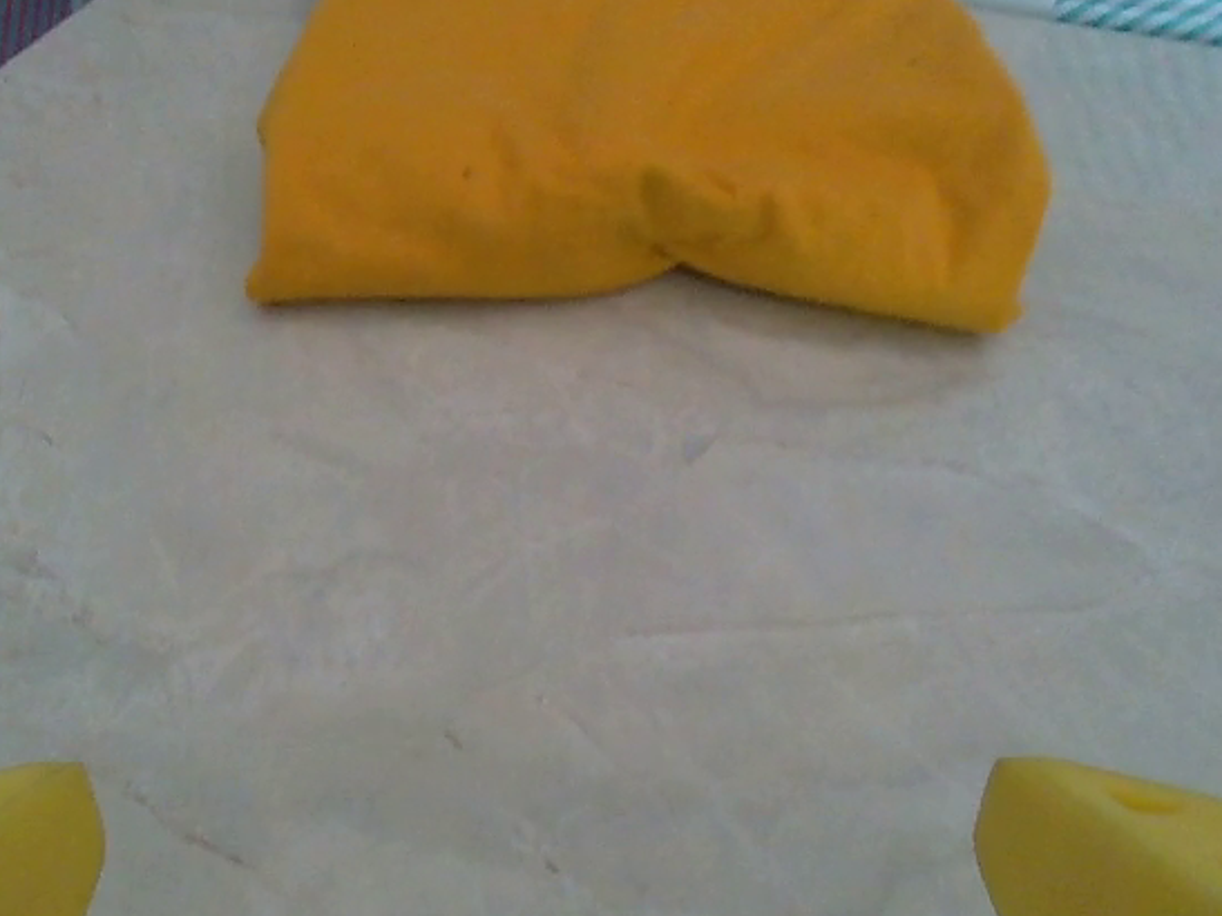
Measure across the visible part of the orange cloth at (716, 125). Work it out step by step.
True span: about 20.0 cm
Edges: (264, 109), (1037, 138)
Span in the image = sqrt((1037 - 264)^2 + (138 - 109)^2) = 774 px
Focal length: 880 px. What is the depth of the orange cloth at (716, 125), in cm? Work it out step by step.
Depth = focal length * true span / span in the image = 880 * 20.0 / 774 = 22.7 cm
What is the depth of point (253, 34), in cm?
32.6
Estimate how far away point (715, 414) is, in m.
0.214
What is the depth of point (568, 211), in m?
0.215
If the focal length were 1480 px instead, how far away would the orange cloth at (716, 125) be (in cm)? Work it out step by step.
Depth = focal length * true span / span in the image = 1480 * 20.0 / 774 = 38.2 cm
